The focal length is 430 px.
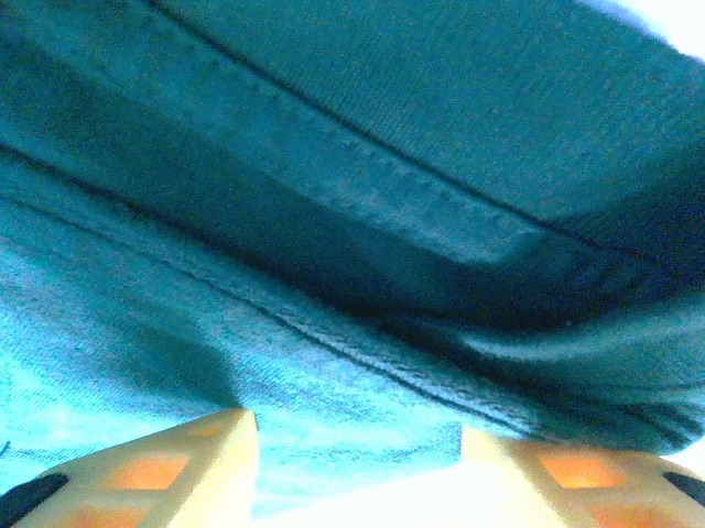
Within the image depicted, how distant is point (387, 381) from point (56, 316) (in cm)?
5.7

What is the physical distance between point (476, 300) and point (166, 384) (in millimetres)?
63

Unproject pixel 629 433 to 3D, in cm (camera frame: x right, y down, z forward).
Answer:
(4.6, 2.8, 7.1)

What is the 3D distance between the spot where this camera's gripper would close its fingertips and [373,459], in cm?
1.2

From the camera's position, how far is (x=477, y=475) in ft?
0.28

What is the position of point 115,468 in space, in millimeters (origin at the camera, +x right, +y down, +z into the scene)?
(-37, 31, 67)

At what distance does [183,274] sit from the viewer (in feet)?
0.20

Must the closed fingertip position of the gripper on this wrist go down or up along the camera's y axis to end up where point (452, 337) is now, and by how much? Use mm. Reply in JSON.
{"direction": "up", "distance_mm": 24}

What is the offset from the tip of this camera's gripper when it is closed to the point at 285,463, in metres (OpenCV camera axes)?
(-0.018, 0.013, 0.012)

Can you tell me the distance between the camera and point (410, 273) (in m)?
0.06

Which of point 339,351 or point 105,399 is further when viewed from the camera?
point 105,399

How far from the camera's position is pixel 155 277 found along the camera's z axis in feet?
0.20

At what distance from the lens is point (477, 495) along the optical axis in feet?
0.28

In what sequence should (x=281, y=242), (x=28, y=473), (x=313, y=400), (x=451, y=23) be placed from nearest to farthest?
(x=451, y=23)
(x=281, y=242)
(x=313, y=400)
(x=28, y=473)

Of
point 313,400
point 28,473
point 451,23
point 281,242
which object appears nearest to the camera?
point 451,23

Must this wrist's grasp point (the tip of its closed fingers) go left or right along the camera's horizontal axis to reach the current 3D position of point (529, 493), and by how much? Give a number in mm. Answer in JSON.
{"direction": "right", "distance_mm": 23}

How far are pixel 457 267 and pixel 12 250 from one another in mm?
64

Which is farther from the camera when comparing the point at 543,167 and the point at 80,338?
the point at 80,338

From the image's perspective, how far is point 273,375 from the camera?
7.9cm

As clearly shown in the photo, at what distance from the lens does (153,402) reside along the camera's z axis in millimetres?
91

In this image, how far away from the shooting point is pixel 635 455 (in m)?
0.07

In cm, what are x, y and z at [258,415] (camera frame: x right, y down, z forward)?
(-2.0, 3.1, 9.0)

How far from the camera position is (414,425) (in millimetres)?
85

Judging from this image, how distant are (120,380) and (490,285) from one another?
7.3cm

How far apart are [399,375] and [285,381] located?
0.02 m

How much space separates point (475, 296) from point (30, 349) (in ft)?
0.26

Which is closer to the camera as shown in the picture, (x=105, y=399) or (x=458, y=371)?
(x=458, y=371)
